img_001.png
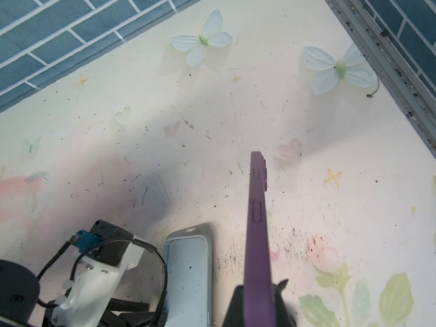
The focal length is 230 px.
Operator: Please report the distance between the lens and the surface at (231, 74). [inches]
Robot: Approximately 15.0 inches
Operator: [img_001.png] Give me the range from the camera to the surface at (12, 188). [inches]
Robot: Approximately 18.8 inches
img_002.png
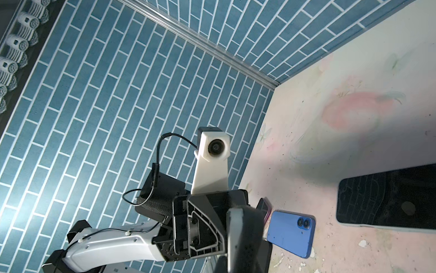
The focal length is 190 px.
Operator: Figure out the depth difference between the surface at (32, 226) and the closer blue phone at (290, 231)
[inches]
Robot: Approximately 13.1 inches
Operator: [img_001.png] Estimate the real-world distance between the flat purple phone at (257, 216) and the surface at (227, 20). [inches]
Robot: Approximately 16.5 inches
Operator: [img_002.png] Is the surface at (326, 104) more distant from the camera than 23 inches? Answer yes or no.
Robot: No
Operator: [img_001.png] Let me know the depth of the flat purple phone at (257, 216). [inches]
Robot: Approximately 3.6 inches
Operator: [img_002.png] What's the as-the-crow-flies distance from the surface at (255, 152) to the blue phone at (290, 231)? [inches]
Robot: Approximately 15.9 inches
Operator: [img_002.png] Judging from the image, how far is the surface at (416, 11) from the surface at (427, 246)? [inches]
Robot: Approximately 14.2 inches
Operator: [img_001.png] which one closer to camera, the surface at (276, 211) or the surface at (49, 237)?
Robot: The surface at (276, 211)
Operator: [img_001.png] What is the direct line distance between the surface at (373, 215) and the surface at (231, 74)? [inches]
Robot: Approximately 11.2 inches
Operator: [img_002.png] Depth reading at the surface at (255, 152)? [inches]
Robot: Approximately 29.7 inches
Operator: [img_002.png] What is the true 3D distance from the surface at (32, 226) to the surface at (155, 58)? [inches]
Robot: Approximately 28.2 inches
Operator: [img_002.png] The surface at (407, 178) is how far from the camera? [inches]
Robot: Approximately 8.5 inches
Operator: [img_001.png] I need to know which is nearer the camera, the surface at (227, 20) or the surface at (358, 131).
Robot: The surface at (358, 131)
